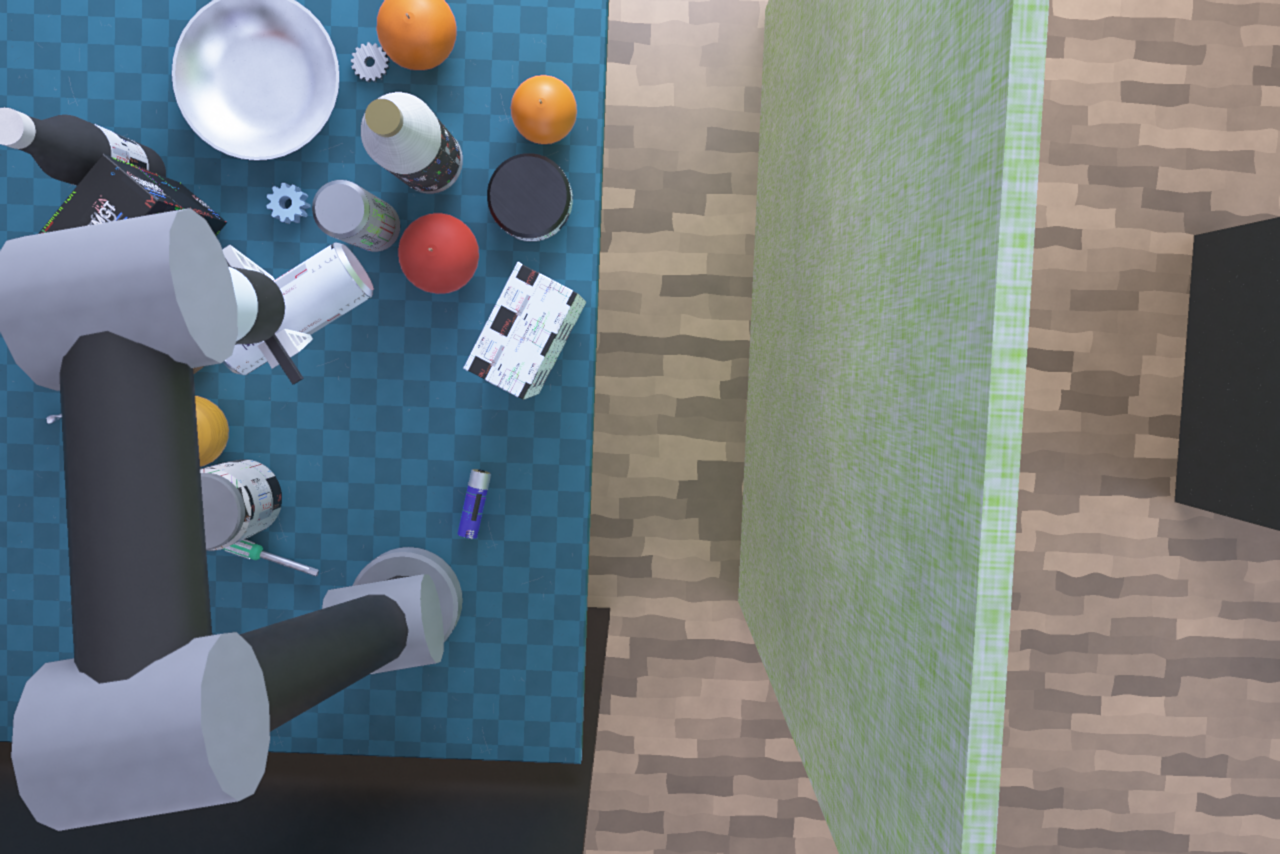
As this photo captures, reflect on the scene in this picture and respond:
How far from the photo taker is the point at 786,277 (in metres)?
1.501

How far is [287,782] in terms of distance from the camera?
3.773 ft

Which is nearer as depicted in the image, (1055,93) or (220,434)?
(220,434)

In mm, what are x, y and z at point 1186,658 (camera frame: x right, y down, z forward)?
(1025, 434, 2005)

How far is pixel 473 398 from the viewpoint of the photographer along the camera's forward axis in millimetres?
1124

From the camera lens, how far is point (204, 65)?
108.8cm

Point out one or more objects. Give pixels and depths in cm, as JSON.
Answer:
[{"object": "bowl", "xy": [255, 76], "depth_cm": 109.8}]

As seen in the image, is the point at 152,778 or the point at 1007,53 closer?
the point at 152,778

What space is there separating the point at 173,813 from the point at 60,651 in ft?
0.740

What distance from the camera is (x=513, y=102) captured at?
105.9 centimetres

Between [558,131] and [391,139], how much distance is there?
192 mm

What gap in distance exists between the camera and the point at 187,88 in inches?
42.44

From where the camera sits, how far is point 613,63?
1.932 meters

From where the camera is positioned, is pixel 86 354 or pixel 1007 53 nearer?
pixel 86 354

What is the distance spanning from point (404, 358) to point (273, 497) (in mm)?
195

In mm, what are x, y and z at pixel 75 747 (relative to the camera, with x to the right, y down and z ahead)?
(-272, 154, 515)

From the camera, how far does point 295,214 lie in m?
1.095

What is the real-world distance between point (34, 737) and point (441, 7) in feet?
2.532
